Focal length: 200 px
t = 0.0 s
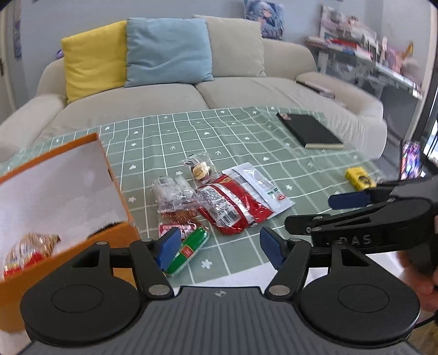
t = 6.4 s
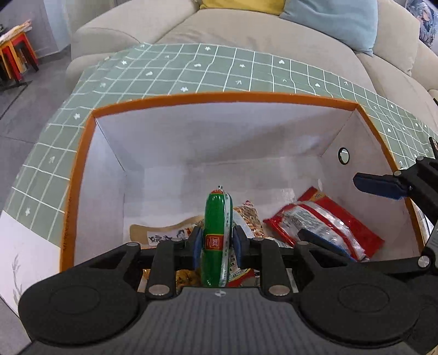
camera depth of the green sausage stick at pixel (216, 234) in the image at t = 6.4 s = 14.3 centimeters.
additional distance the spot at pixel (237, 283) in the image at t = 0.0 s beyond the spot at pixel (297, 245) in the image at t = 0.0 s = 14.4 centimeters.
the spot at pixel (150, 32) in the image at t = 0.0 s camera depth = 76.7 centimeters.
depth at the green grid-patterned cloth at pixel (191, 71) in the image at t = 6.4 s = 37.7 centimeters.
